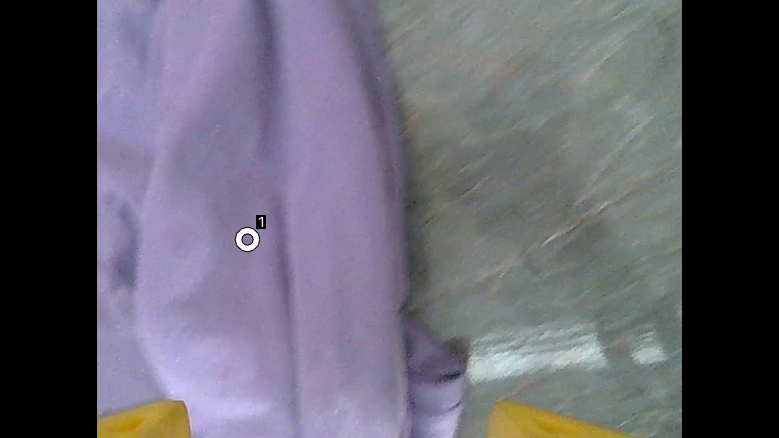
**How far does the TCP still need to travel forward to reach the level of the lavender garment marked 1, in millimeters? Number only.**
99

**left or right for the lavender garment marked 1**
left

